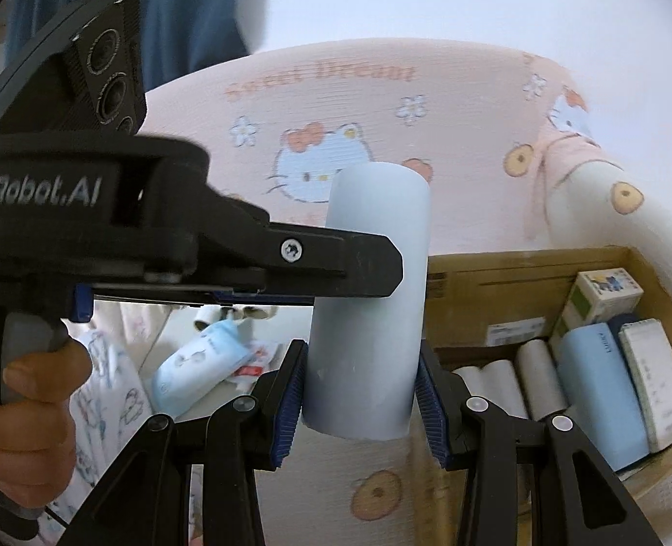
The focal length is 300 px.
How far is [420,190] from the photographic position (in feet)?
0.34

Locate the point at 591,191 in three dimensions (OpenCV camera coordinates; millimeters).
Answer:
(355, -114, 293)

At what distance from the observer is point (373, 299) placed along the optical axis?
93 mm

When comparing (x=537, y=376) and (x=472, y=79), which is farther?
(x=472, y=79)

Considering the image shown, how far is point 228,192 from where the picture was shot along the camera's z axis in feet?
1.71

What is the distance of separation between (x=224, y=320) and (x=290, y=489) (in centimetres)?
27.6

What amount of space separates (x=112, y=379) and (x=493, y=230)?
67.4 centimetres

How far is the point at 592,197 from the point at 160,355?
72.3cm

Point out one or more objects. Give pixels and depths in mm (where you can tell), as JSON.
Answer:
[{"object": "blue pouch", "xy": [201, 364], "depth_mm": 378}, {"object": "light blue case", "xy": [599, 387], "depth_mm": 176}, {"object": "small carton", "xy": [599, 295], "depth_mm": 212}, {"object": "white pack", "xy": [657, 378]}, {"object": "cardboard box", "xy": [496, 276], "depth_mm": 260}]

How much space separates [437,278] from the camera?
0.27m

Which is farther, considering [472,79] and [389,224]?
[472,79]

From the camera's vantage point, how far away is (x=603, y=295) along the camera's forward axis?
21.1 cm

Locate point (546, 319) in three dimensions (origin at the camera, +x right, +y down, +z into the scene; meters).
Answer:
(0.244, 0.056, 0.283)

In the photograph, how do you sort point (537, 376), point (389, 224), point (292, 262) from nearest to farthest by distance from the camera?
point (292, 262), point (389, 224), point (537, 376)

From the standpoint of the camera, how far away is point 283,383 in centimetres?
8.6

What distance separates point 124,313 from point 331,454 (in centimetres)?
42.3

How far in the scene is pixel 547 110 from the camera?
39.2cm

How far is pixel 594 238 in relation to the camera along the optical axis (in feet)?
0.98
